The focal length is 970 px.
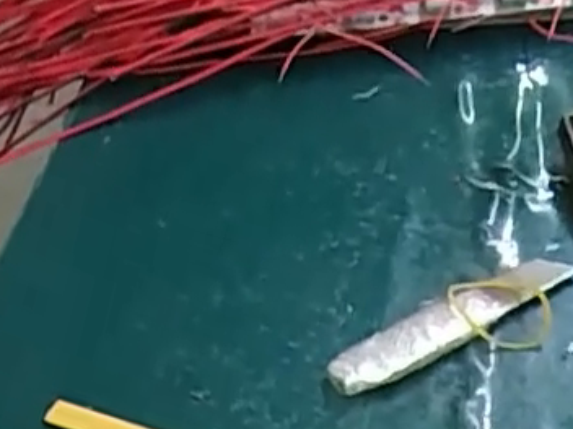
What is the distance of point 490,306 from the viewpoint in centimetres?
36.9

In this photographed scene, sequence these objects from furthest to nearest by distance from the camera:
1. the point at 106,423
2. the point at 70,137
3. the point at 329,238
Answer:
the point at 70,137
the point at 329,238
the point at 106,423

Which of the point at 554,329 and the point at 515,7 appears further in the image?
the point at 515,7

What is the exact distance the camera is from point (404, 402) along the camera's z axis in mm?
351

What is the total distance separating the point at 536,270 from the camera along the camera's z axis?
1.253 ft

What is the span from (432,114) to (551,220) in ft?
0.306

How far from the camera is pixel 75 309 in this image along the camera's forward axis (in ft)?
1.295

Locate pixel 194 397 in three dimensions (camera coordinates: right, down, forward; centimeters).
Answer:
(-3.3, 6.6, 35.5)

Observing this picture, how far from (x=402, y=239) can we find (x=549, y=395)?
0.303 feet

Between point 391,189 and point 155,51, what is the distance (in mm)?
158

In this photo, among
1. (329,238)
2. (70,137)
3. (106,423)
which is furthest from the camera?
(70,137)

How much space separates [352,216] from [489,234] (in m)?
0.059

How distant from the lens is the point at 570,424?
0.336 meters

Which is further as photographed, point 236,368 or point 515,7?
point 515,7

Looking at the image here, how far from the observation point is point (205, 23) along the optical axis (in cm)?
50.0

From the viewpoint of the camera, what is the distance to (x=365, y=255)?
40.3cm

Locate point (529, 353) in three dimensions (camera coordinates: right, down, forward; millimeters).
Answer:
(90, 51, 360)

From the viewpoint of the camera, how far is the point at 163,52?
19.86 inches

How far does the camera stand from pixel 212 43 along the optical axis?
504mm

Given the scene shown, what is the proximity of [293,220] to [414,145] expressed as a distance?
72 mm

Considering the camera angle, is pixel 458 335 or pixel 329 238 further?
pixel 329 238

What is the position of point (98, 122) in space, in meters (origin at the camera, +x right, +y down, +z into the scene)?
(-0.094, -0.046, 0.482)

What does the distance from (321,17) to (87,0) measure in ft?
0.452
